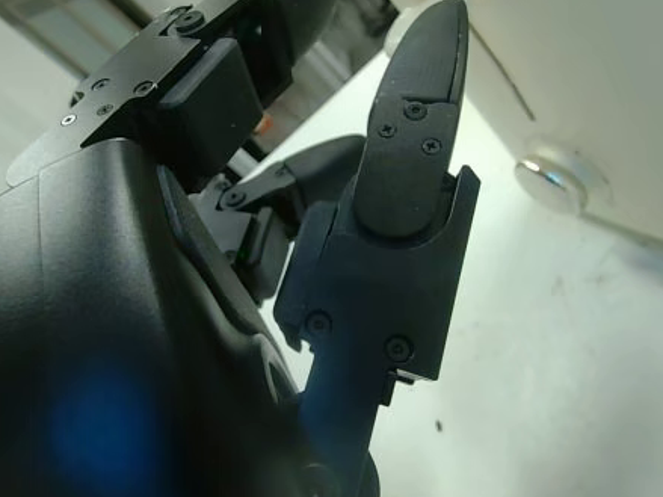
Query: Which has the lower depth value, point (512,289) or the toaster at (642,46)?
Result: The toaster at (642,46)
Query: Quick one: point (625,5) or point (656,316), which is farther out from the camera?
Result: Point (656,316)
Query: Range to point (529,103)? Measure in cm. Roughly is fine.
Result: 15 cm
Query: What depth does the camera see point (497,398) at? Measure in cm. Roughly is fine.
Result: 18 cm
